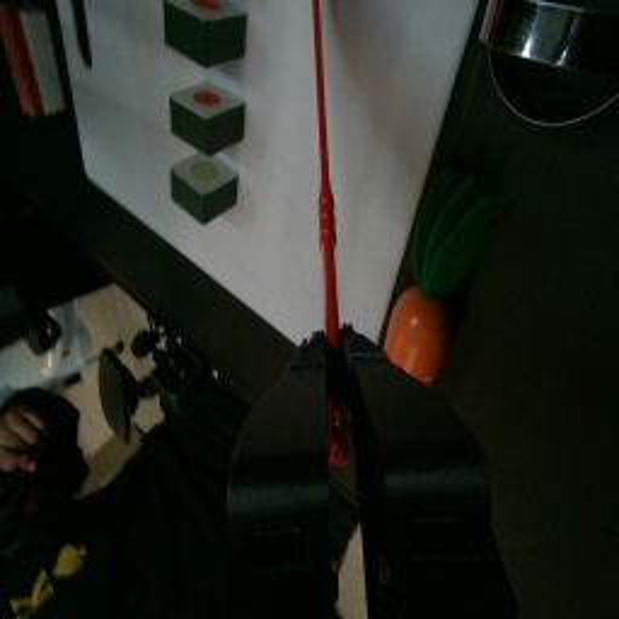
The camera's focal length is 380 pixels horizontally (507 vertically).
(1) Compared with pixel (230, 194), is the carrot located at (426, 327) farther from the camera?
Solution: No.
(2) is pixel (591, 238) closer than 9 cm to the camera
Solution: No.
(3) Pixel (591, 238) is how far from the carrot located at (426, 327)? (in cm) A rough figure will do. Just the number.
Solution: 8
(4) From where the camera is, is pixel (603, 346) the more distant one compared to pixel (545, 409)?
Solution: No.
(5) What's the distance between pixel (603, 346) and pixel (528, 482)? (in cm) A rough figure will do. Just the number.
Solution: 9
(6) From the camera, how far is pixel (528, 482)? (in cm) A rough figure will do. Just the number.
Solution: 25
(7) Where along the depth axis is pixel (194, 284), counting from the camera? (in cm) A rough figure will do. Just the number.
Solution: 40
